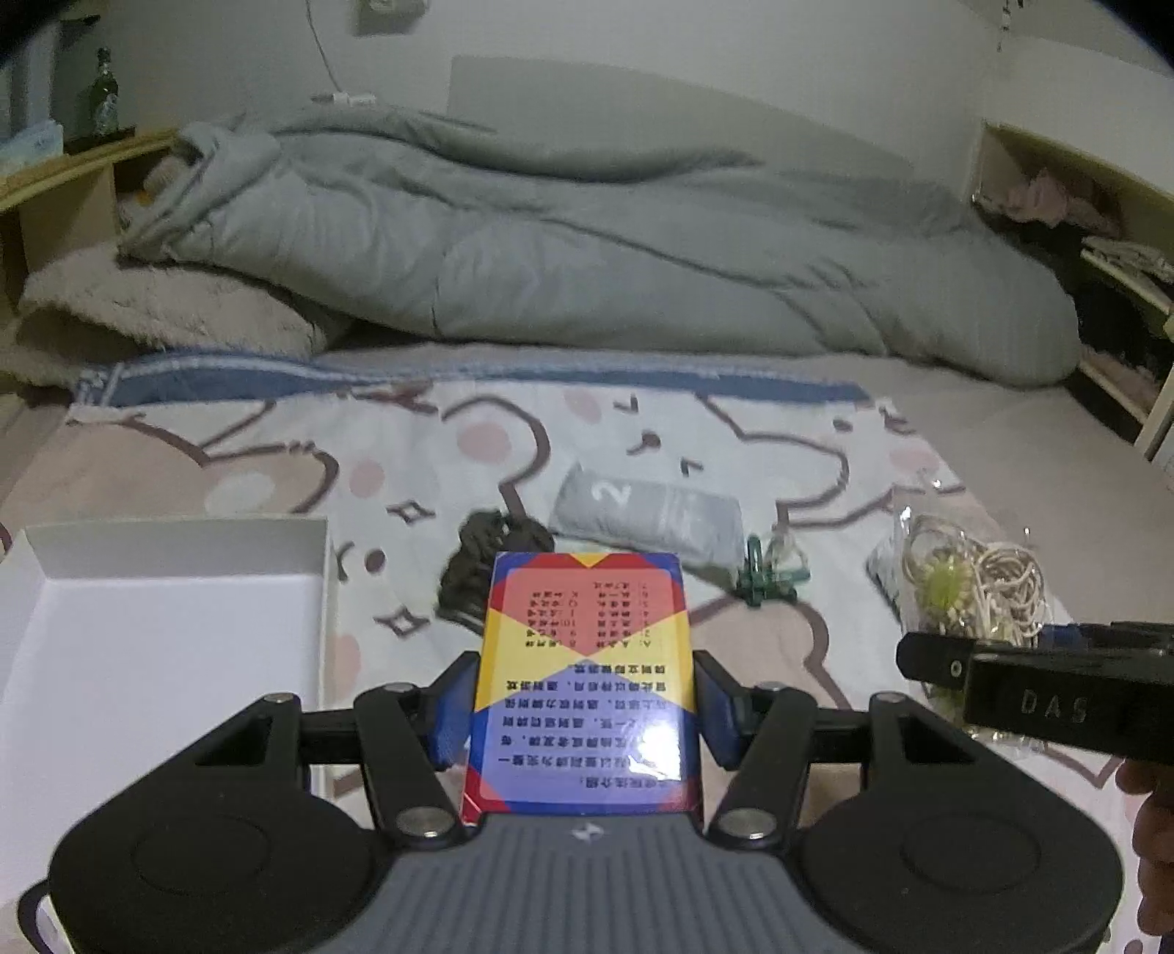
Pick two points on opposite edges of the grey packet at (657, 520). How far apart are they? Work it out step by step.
Physical span ~ 14.3 cm
Endpoints: (556, 499), (744, 539)
Span in pixels = sqrt((744 - 556)**2 + (539 - 499)**2) = 192 px
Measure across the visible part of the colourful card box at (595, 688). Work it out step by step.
Physical span ~ 5.6 cm
Endpoints: (477, 688), (693, 688)
Span in pixels = 693 - 477 = 216 px
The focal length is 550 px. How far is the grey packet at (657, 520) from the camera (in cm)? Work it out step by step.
Depth = focal length * physical span / span in pixels = 550 * 14.3 / 192 = 41.0 cm
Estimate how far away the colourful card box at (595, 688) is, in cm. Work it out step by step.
Depth = focal length * physical span / span in pixels = 550 * 5.6 / 216 = 14.3 cm
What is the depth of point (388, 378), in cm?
51.7
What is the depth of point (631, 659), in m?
0.141
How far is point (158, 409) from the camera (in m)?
0.418
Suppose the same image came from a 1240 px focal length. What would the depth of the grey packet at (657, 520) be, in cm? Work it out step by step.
Depth = focal length * physical span / span in pixels = 1240 * 14.3 / 192 = 92.4 cm
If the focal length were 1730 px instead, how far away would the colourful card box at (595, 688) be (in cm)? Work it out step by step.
Depth = focal length * physical span / span in pixels = 1730 * 5.6 / 216 = 44.9 cm
